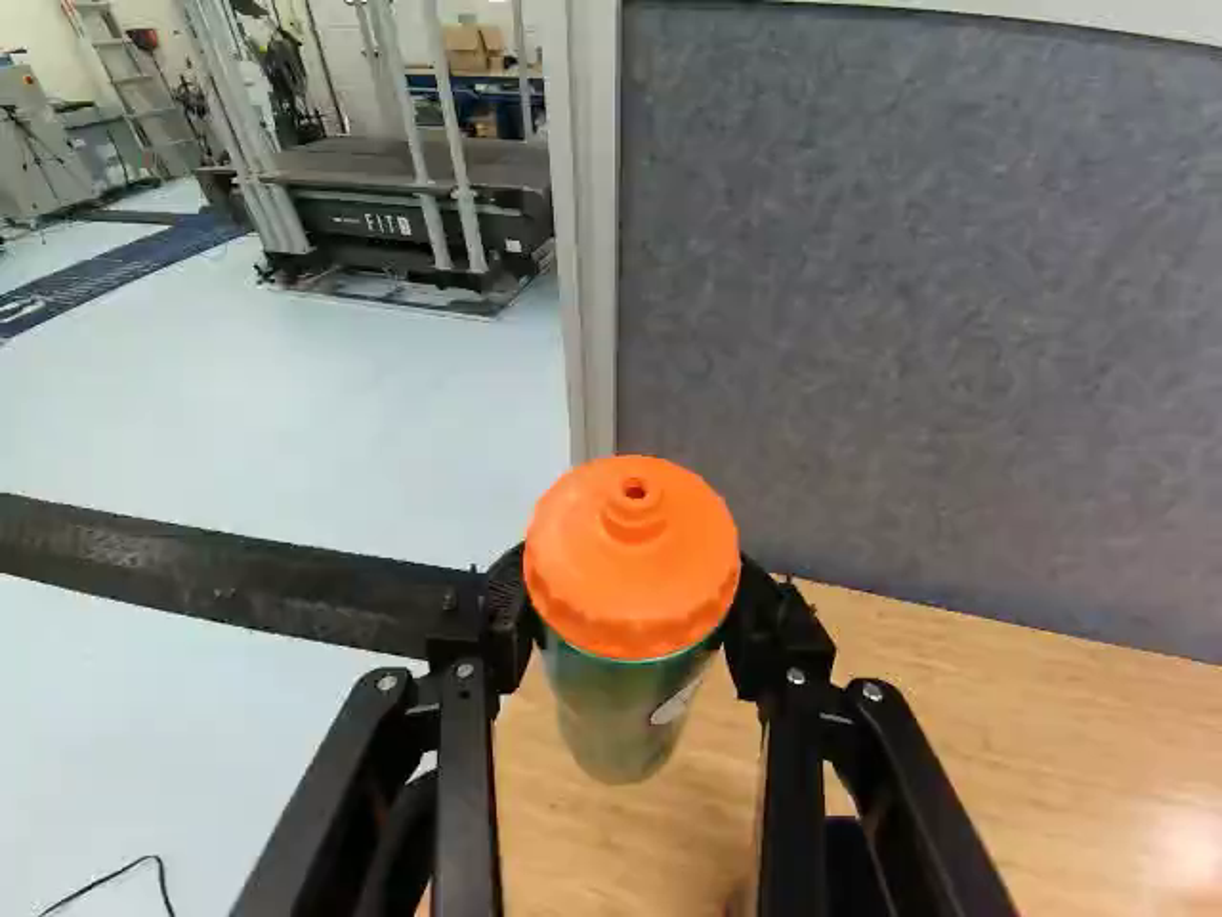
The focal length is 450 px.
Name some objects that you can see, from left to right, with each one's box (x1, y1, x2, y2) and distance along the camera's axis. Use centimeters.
metal ladder: [65, 0, 202, 178]; 464.6 cm
black treadmill: [199, 128, 554, 292]; 227.3 cm
cardboard box: [443, 25, 487, 73]; 386.6 cm
cardboard box: [479, 25, 506, 71]; 397.0 cm
grey partition panel: [617, 2, 1222, 661]; 31.7 cm

